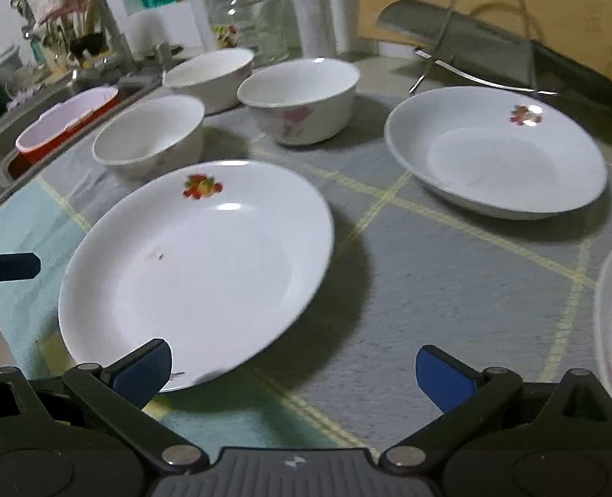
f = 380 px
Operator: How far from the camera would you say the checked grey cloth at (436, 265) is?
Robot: About 8.7in from the camera.
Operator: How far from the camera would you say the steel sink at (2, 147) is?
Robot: About 29.8in from the camera.
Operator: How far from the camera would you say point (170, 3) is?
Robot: About 26.3in from the camera.
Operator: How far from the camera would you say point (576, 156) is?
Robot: About 9.7in from the camera.
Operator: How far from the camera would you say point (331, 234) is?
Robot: About 8.1in from the camera.
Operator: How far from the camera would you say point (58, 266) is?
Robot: About 10.9in from the camera.
